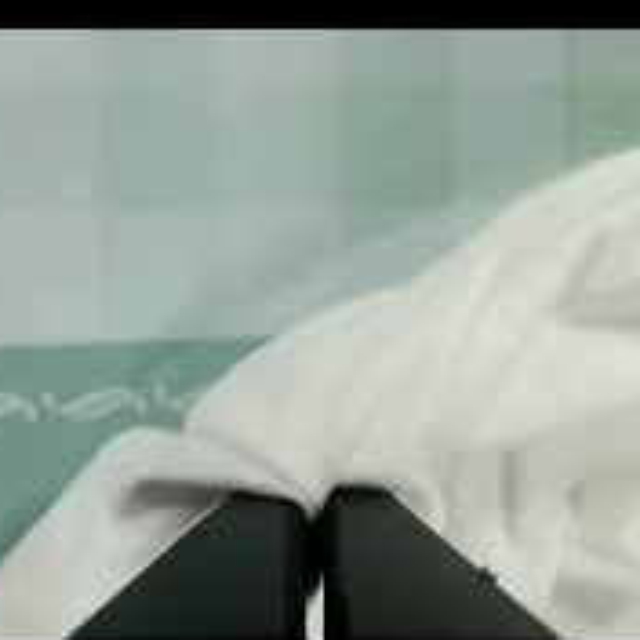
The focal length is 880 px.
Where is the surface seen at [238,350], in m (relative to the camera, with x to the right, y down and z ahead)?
(-0.027, 0.010, 0.290)

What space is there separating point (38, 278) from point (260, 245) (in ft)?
0.238

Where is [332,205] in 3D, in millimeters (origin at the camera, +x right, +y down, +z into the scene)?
(4, -38, 293)

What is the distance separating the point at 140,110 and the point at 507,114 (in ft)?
0.403

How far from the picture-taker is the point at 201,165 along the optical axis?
11.36 inches

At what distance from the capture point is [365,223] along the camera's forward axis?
29.4cm

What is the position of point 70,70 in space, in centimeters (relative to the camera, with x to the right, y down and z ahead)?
(-8.0, -8.0, 28.3)

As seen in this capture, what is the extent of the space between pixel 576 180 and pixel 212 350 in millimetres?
135

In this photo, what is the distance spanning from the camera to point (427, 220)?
0.297 m

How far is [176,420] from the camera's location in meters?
0.289

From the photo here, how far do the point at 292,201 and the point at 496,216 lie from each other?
2.74 inches

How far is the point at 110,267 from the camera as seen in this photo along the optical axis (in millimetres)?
286

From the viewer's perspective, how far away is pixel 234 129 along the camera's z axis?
290mm

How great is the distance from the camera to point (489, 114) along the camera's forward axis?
0.979 feet

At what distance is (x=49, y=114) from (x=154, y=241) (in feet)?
0.171

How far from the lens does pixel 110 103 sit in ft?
0.936

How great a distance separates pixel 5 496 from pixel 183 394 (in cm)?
6.6

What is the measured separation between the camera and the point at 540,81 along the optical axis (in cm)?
30.0
